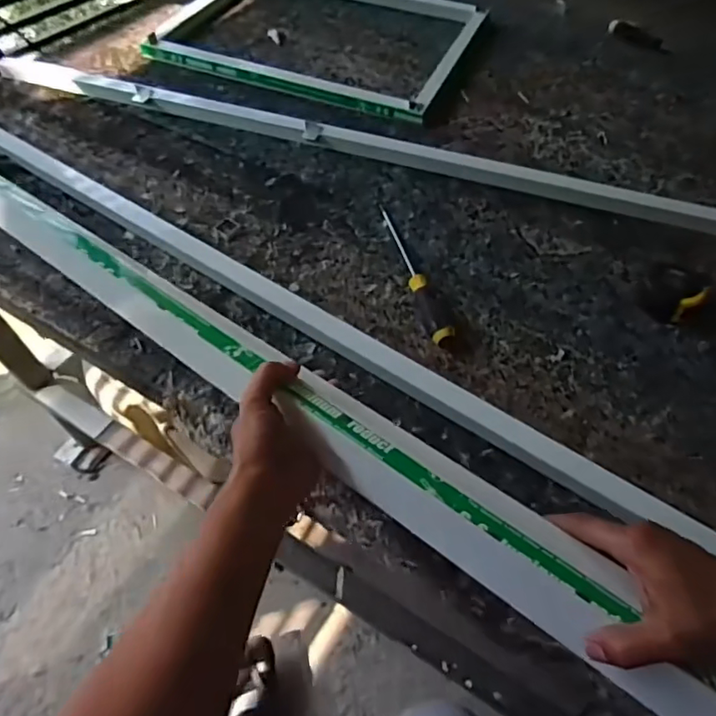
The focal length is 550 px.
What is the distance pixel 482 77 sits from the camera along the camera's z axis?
3.120 feet

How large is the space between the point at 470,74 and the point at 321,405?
780mm

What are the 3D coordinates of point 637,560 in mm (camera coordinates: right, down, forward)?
(192, 136, 387)

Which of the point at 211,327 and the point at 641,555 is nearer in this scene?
the point at 641,555

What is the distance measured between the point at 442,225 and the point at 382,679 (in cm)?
103.4

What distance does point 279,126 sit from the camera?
84.4 centimetres

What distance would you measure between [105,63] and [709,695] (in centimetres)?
120.0

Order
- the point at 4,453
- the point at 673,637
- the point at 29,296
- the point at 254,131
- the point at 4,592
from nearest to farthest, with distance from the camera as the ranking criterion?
the point at 673,637, the point at 29,296, the point at 254,131, the point at 4,592, the point at 4,453

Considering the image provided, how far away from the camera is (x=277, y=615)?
1392 mm

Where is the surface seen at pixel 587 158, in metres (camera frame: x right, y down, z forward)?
(0.361, -0.315, 0.827)

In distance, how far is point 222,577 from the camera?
399 mm

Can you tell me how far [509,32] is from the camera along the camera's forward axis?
1034mm

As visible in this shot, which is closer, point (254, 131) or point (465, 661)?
point (254, 131)

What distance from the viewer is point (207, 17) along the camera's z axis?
1.088 meters

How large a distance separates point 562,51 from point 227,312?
0.864 meters

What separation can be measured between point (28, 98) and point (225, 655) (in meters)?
0.953

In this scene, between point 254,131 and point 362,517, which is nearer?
point 362,517

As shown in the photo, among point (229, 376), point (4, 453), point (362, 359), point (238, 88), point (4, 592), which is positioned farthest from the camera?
point (4, 453)

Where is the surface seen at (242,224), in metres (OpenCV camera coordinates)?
(-0.157, -0.186, 0.751)

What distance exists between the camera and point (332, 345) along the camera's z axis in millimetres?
637

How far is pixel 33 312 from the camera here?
68.5 centimetres

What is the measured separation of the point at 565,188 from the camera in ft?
2.584

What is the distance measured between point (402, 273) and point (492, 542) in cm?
37.4
